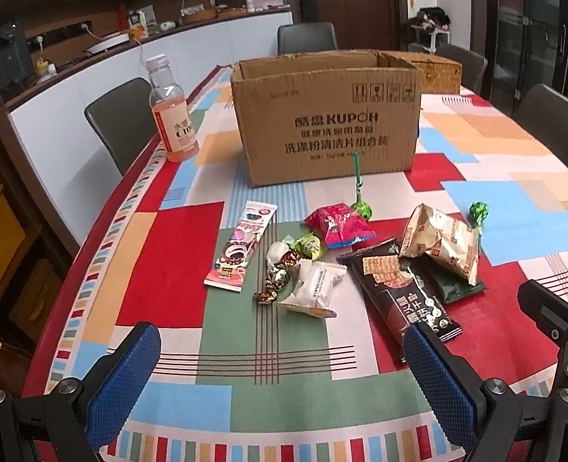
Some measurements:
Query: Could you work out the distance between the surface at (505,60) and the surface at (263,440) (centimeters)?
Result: About 226.6cm
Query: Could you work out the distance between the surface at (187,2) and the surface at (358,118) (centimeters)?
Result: About 237.0cm
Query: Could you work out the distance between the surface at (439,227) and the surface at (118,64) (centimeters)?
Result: About 157.0cm
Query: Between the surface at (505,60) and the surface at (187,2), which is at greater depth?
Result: The surface at (187,2)
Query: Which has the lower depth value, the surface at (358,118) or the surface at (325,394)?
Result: The surface at (325,394)
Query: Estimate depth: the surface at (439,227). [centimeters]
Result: About 25.2cm
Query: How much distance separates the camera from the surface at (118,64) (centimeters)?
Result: About 114.6cm
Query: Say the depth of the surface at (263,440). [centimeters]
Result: About 17.5cm
